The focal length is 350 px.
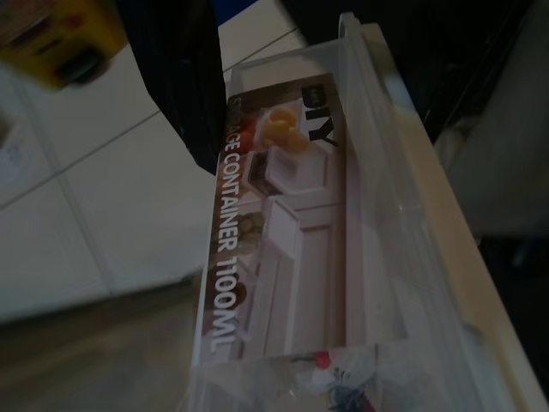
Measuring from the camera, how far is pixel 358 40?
3.76 inches

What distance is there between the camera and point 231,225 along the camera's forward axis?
78 mm

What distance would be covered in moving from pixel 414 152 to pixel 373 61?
0.099 ft

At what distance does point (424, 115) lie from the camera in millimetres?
84

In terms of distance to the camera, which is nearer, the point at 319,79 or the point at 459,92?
the point at 459,92

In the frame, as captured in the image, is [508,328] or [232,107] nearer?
[508,328]

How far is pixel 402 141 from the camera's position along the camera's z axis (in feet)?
0.24

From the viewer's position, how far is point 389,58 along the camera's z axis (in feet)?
0.29

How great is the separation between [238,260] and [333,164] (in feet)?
0.11

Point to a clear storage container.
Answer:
(343,258)

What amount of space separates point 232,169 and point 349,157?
0.097 feet

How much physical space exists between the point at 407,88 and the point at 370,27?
26 millimetres

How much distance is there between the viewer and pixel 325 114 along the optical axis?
0.10 m

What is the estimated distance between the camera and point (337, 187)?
84mm

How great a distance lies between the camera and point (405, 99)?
8.0 centimetres

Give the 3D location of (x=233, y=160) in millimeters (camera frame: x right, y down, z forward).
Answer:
(-10, -10, 87)

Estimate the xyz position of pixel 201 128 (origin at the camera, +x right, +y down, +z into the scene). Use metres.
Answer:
(-0.018, -0.018, 0.085)
